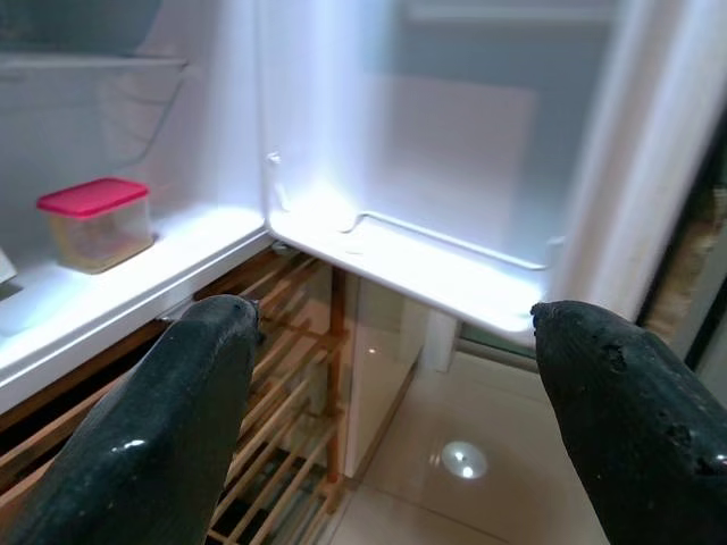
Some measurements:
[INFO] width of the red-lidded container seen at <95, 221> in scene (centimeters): 9.2
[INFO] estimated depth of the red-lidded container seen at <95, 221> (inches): 16.2
